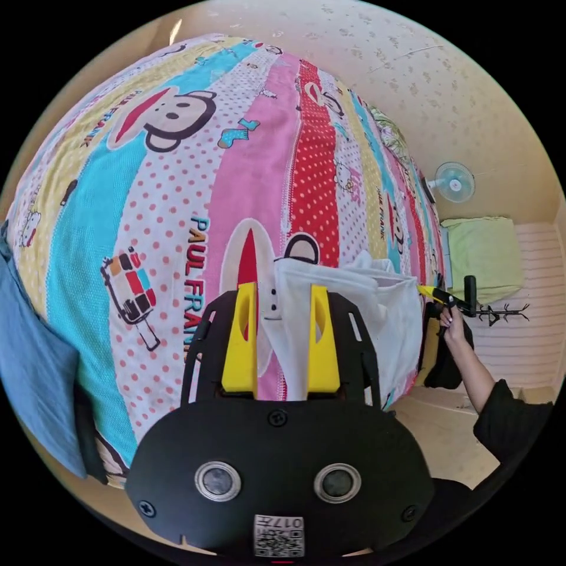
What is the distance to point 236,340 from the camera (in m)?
0.08

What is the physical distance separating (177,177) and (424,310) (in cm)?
85.7

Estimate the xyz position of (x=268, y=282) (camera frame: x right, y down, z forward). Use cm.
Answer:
(-2.2, -0.8, 20.3)

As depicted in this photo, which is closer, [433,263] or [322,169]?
[322,169]

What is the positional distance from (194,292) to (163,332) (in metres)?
0.06

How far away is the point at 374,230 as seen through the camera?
33.9 cm

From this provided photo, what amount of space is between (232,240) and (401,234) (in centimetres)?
52.5

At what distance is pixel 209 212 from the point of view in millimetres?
170

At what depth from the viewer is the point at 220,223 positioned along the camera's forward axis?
0.18 meters

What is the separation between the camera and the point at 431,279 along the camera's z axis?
25.19 inches

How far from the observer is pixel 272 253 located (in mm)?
208

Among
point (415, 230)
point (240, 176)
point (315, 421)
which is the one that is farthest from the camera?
point (415, 230)

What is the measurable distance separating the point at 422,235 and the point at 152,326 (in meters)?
0.95

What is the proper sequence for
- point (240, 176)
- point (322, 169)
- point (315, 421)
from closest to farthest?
1. point (315, 421)
2. point (240, 176)
3. point (322, 169)

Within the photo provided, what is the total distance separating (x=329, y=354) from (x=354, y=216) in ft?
1.02

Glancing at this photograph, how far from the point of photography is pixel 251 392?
61 mm

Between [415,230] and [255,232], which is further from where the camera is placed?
[415,230]

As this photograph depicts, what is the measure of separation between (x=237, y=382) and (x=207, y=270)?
0.458 feet

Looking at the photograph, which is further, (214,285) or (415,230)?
(415,230)

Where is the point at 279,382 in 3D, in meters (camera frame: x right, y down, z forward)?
(-0.008, 0.126, 0.202)

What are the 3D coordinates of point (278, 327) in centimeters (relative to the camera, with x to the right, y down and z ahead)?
(-0.9, 4.6, 19.5)

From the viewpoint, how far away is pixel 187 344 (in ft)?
0.50

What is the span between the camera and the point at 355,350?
2.97 inches
